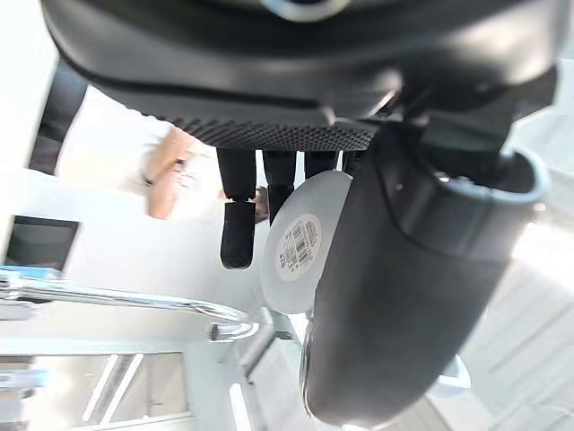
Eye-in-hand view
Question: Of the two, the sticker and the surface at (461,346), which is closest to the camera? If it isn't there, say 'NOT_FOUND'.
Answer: The surface at (461,346).

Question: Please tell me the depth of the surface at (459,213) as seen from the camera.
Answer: About 45 mm.

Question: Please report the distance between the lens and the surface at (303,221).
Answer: About 124 mm.

